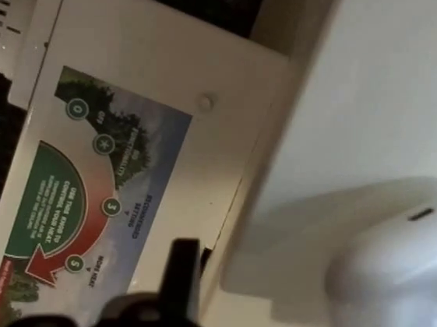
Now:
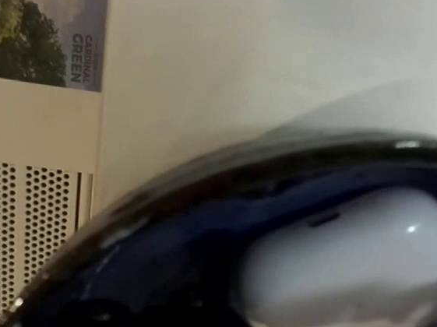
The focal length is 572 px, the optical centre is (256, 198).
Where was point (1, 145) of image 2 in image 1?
out of view
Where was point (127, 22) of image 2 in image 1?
out of view
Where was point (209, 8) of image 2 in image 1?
out of view
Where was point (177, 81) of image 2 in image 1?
out of view
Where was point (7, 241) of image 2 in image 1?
out of view
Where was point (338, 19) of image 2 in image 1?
out of view
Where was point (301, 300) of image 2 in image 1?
out of view
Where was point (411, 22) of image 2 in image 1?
out of view
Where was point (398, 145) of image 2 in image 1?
out of view
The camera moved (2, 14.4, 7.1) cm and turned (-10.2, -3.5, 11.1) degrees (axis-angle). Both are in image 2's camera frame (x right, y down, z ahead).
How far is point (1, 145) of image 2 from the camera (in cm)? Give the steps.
Match in image 1: out of view, so can't triangulate
Depth by eye ≈ 33.3 cm
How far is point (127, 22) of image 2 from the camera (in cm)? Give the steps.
Match in image 1: out of view, so can't triangulate
Depth by eye ≈ 14.6 cm
